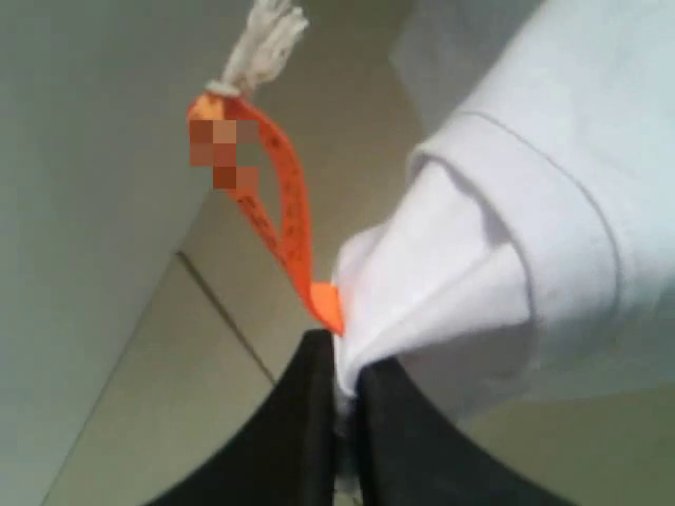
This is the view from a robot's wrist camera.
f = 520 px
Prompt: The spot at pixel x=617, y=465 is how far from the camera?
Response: about 12.3 in

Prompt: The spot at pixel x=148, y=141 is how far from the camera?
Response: about 15.9 in

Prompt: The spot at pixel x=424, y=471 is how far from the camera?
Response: about 2.5 in

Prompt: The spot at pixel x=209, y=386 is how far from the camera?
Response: about 21.2 in

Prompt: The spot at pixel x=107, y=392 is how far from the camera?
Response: about 25.6 in

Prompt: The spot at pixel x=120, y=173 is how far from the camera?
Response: about 16.0 in

